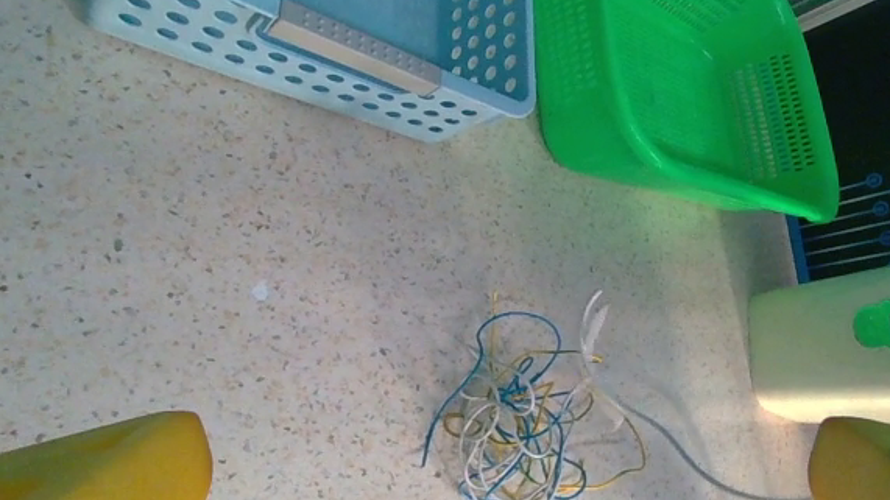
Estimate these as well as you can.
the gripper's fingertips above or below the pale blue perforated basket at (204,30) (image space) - below
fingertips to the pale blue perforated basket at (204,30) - 9.4 inches
